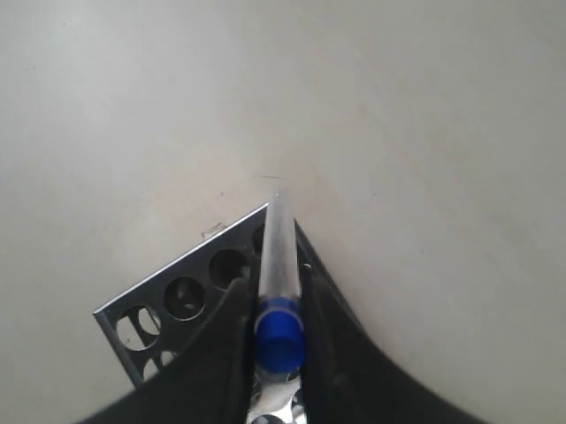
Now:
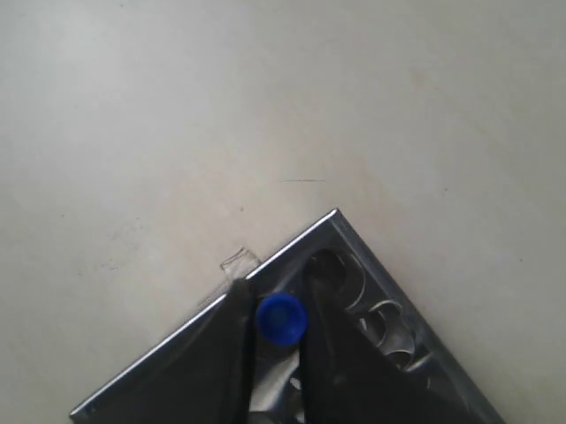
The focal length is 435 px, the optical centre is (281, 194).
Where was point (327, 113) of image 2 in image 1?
[293, 127]
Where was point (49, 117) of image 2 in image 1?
[79, 109]
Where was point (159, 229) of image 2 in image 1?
[157, 203]
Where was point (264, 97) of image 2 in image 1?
[247, 111]
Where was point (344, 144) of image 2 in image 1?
[304, 152]
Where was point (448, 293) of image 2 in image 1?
[369, 269]
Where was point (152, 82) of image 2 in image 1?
[162, 90]
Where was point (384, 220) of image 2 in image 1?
[327, 211]
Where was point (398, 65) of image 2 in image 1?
[350, 97]
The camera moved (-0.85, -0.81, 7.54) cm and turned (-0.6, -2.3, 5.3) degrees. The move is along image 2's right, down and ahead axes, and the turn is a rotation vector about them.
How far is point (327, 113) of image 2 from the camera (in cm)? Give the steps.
Same point in image 1: (293, 127)
Lens distortion: small
Corrected for the turn = (293, 127) rotated by (0.6, 2.3, -5.3) degrees = (304, 121)
Parallax in x = 304 - 327 = -23 px
Pixels from centre = 304 - 281 = 23 px
Depth = (focal length · move right - pixels from centre · move ahead) / parallax = (435 · (-0.85) - 23 · 7.54) / (-23) = (-369.75 - 173.42) / (-23) = -543.17 / (-23) = 23.6 cm
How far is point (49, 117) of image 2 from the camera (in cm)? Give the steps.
Same point in image 1: (79, 109)
Lens distortion: small
Corrected for the turn = (79, 109) rotated by (0.6, 2.3, -5.3) degrees = (92, 124)
Parallax in x = 92 - 49 = 43 px
Pixels from centre = 92 - 281 = -189 px
Depth = (focal length · move right - pixels from centre · move ahead) / parallax = (435 · (-0.85) - (-189) · 7.54) / 43 = (-369.75 - (-1425.06)) / 43 = 1055.31 / 43 = 24.5 cm
